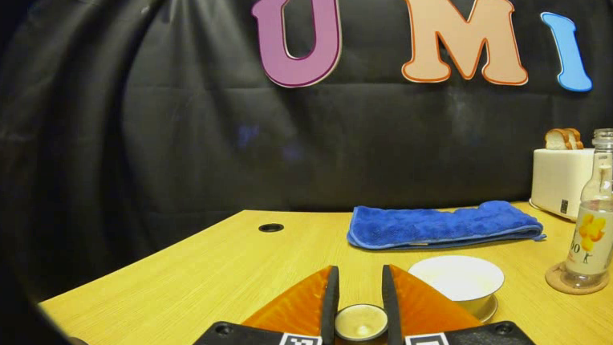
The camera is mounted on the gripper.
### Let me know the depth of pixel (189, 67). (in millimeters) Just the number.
591

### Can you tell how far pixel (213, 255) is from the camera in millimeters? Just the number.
392

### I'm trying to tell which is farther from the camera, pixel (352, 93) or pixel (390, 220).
pixel (352, 93)

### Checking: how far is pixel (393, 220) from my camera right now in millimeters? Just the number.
426

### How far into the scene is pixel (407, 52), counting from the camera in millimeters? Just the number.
487

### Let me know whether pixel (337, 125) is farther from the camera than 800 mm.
no

